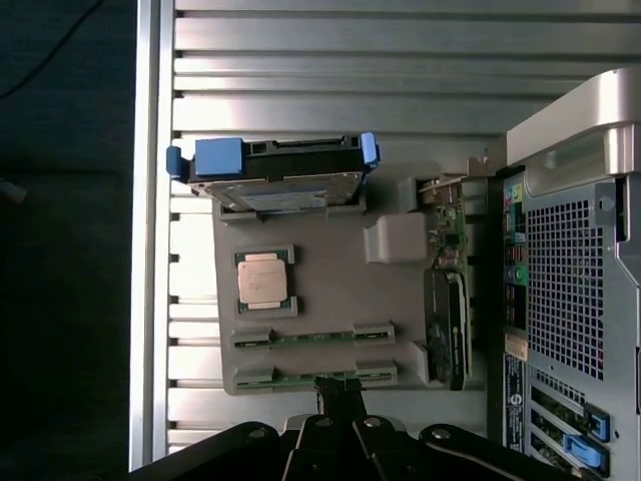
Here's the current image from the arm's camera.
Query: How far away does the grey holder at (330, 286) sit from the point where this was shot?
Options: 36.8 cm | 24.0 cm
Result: 36.8 cm
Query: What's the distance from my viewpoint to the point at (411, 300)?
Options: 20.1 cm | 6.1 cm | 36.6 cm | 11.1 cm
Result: 36.6 cm
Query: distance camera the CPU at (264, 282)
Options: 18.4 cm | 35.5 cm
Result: 35.5 cm
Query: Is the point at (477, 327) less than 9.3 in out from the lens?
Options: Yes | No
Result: No
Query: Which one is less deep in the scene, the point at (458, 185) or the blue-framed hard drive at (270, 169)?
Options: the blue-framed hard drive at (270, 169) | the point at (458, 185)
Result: the blue-framed hard drive at (270, 169)
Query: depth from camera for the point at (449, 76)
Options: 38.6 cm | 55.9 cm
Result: 38.6 cm
